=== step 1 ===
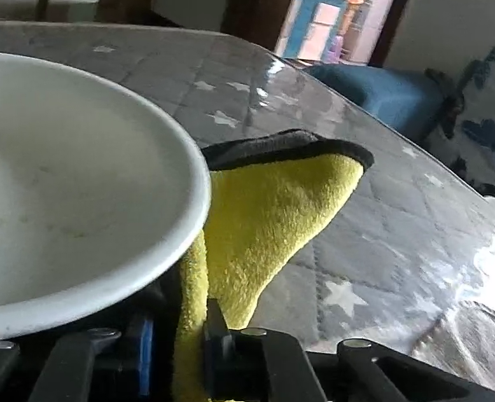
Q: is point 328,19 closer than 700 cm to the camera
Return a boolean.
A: true
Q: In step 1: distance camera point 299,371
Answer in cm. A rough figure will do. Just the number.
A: 8
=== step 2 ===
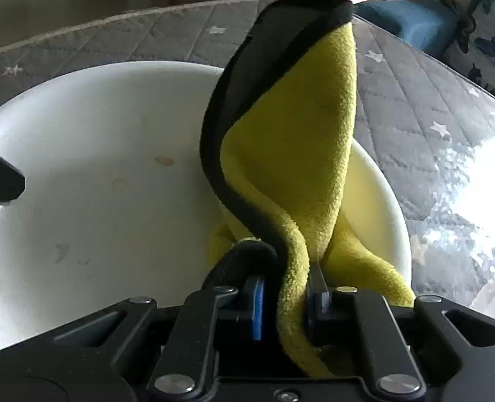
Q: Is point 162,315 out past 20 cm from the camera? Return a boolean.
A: false
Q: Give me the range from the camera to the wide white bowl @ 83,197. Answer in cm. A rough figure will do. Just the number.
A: 19
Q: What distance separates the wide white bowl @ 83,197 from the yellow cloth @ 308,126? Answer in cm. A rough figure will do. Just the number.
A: 13
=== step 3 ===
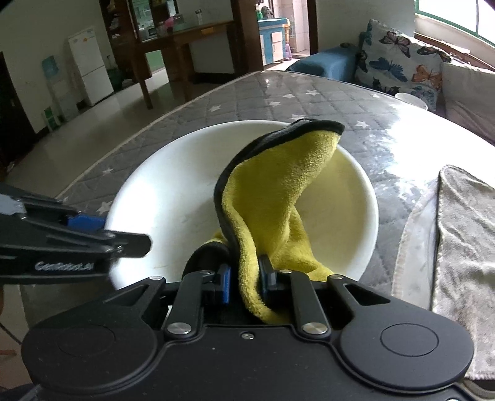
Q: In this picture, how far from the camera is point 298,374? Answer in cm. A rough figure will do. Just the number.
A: 4
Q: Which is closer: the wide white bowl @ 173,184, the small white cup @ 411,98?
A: wide white bowl
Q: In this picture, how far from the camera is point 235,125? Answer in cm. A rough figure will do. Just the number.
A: 26
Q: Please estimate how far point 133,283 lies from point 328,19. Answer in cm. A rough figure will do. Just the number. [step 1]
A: 335
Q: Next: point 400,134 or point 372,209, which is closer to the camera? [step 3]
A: point 372,209
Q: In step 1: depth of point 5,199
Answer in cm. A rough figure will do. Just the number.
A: 20
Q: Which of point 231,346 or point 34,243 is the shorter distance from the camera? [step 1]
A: point 231,346
